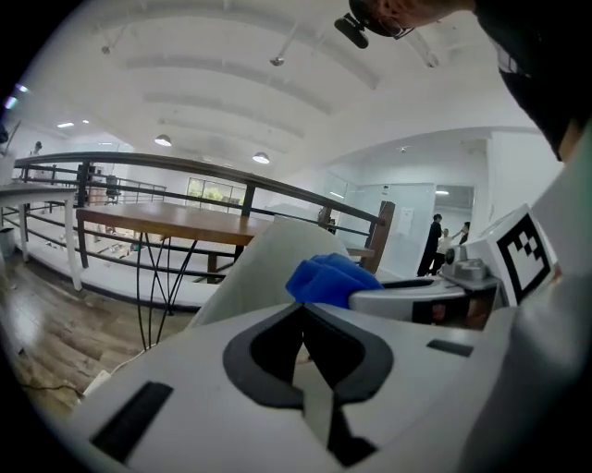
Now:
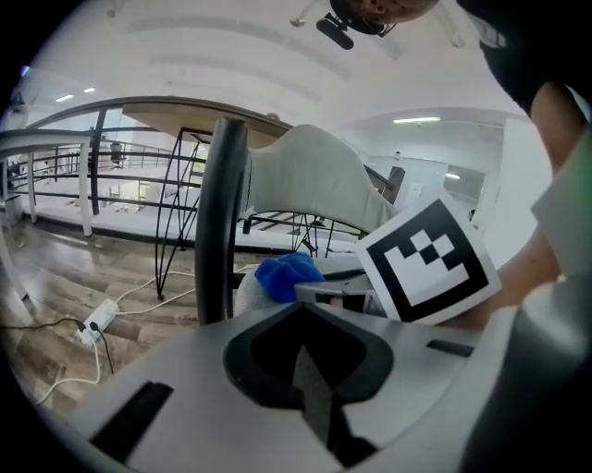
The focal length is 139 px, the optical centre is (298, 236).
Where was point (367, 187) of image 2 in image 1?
hidden
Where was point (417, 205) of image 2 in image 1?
moved
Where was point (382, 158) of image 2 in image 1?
[371, 186]
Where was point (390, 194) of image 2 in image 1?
[383, 230]
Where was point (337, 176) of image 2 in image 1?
hidden
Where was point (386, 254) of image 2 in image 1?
moved
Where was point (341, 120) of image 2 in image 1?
[328, 156]
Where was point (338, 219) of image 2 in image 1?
hidden
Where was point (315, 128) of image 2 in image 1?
[285, 225]
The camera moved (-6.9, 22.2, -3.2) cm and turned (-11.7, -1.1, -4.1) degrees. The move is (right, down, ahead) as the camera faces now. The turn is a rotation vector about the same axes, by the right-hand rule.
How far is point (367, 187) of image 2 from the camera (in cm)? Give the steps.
Same point in image 1: hidden, so can't triangulate
Depth by eye ≈ 42.5 cm
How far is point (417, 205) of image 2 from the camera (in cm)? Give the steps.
Same point in image 1: it moved, so can't triangulate
Depth by eye ≈ 6.3 cm
